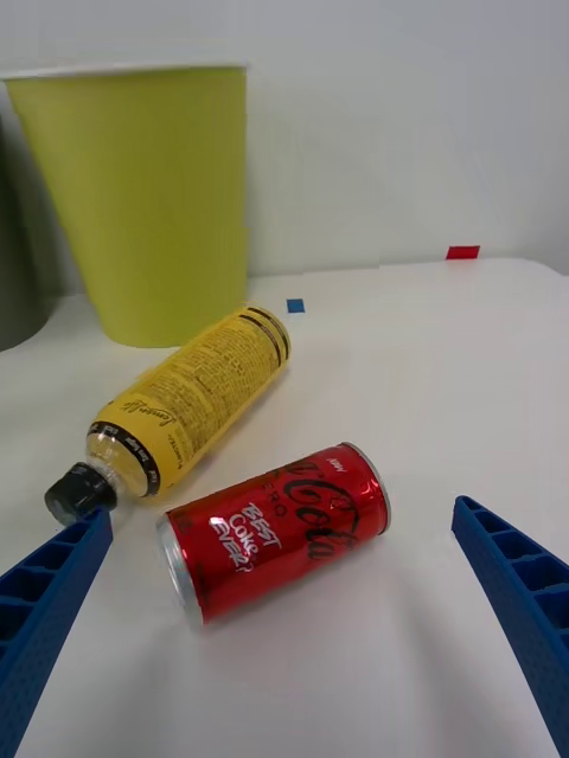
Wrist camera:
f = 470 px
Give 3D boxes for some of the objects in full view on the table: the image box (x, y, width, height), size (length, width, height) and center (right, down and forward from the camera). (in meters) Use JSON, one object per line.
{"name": "red soda can", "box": [158, 443, 232, 180], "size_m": [0.103, 0.038, 0.054], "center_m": [-0.002, 0.079, 0.224]}

